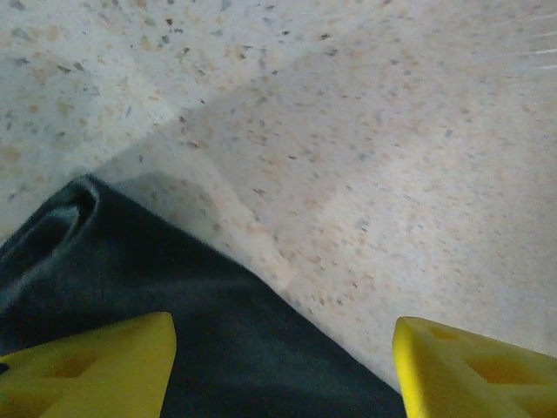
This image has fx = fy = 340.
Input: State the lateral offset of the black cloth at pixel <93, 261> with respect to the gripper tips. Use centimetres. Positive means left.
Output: 5.2
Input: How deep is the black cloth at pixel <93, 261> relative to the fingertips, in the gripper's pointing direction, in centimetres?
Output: 0.8
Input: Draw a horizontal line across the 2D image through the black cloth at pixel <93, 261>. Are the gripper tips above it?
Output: no
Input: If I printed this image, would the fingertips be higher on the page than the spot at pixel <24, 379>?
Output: yes
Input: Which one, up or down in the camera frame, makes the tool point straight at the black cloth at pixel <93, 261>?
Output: up
